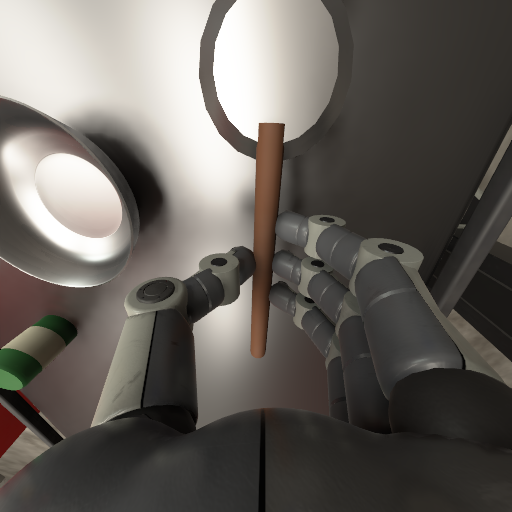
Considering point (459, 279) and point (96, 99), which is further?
point (459, 279)

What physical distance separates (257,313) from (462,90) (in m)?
0.258

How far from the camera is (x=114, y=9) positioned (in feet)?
0.538

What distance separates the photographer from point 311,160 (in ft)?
0.679

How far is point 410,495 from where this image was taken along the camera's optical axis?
0.075 feet

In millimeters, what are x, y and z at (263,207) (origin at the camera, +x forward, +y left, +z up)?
(127, -5, 30)

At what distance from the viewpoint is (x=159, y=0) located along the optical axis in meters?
0.160

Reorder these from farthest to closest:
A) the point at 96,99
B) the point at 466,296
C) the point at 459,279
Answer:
the point at 466,296, the point at 459,279, the point at 96,99

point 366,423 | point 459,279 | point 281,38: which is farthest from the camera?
point 459,279

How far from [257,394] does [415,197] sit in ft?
1.434

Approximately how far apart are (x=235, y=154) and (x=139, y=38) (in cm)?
11.6

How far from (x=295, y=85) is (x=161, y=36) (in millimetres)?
156

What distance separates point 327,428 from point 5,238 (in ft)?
1.161

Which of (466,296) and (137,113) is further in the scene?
(466,296)

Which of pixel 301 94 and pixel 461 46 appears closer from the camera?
pixel 301 94

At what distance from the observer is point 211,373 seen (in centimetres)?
39.6

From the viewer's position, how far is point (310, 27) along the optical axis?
90 millimetres

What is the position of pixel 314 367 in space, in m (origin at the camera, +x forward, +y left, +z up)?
(0.367, -0.105, -0.200)

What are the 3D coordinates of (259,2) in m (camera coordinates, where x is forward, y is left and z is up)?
(0.087, -0.001, 0.108)

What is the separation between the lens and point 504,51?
16.1cm

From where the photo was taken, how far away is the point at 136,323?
0.084 metres

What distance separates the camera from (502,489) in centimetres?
2.4

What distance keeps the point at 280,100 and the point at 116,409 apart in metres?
0.140
